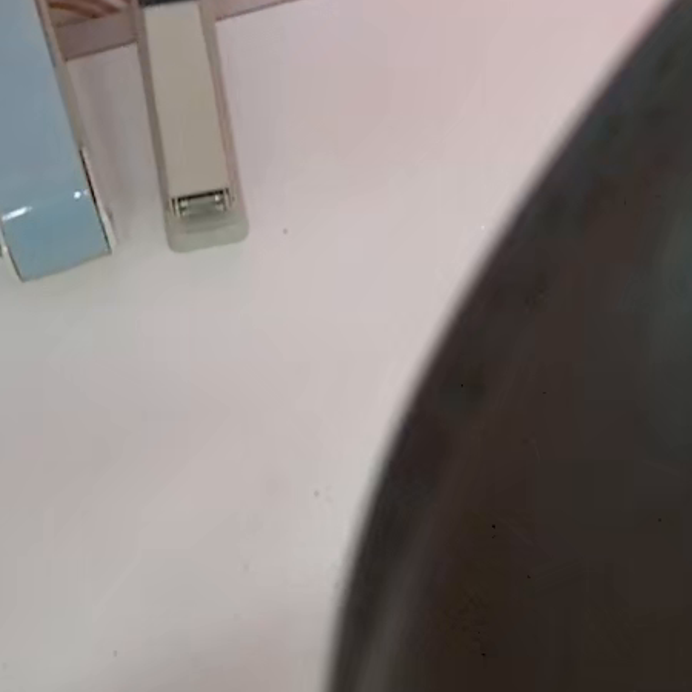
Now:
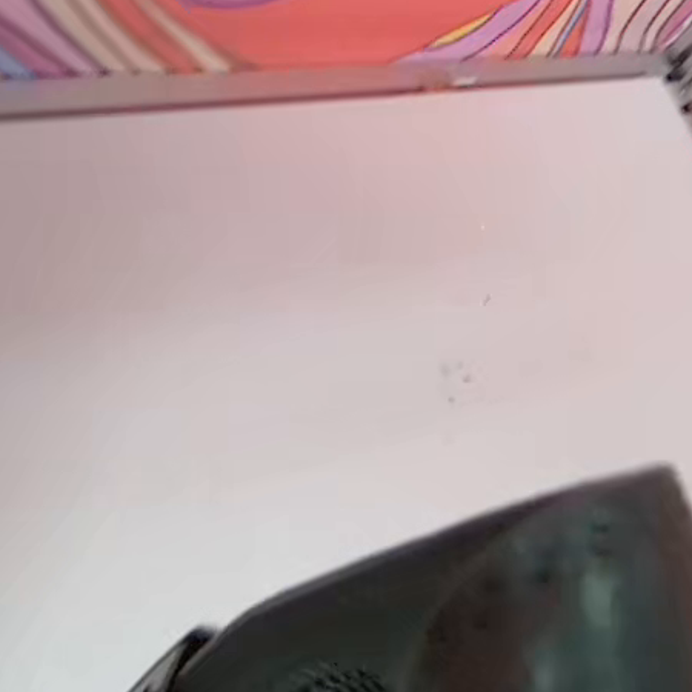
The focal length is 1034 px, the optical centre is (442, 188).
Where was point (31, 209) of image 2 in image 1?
[400, 58]
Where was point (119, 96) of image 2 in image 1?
out of view
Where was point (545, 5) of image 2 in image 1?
out of view
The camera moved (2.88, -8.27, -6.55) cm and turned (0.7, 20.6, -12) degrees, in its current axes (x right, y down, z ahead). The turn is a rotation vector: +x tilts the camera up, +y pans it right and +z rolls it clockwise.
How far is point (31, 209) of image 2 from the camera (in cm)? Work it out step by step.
Match in image 1: (400, 58)
Lens distortion: small, but non-square pixels can throw off triangulation
Depth ≈ 51.8 cm
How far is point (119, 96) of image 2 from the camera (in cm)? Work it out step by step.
Match in image 1: out of view, so can't triangulate
Depth ≈ 59.3 cm
